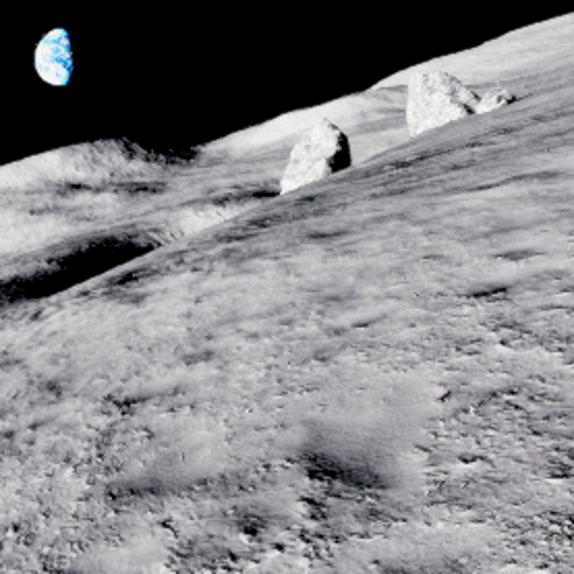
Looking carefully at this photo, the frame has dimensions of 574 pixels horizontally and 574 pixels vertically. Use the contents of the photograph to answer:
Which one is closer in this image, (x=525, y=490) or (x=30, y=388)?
(x=525, y=490)

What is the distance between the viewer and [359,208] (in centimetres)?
1504

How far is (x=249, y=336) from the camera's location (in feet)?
28.9

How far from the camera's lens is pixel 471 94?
56.9m

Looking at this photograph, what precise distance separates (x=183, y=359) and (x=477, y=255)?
3.96 m

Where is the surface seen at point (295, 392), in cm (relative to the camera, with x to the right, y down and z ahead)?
(5, 92, 667)

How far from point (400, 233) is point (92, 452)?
6223 millimetres

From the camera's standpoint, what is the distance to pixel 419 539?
417 centimetres

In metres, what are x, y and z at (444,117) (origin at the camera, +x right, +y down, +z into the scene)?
(13.54, -14.94, 56.52)

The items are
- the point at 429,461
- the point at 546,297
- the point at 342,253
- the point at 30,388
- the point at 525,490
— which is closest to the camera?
the point at 525,490

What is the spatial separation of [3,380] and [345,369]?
7028 millimetres

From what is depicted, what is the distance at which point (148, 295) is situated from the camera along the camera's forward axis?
13.9m

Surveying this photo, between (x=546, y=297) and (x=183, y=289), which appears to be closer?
(x=546, y=297)

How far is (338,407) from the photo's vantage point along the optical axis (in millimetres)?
6071

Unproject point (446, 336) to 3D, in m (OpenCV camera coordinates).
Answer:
(1.50, 0.40, 6.70)

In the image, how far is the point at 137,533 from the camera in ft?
17.1

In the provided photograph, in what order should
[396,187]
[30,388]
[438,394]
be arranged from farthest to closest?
[396,187] → [30,388] → [438,394]

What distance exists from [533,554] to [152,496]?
299 cm

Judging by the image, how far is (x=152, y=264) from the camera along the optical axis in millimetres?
20139

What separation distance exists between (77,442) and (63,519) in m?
1.57

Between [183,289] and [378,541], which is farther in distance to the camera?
[183,289]

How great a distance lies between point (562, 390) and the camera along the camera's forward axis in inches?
202

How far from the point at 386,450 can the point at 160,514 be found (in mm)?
1740
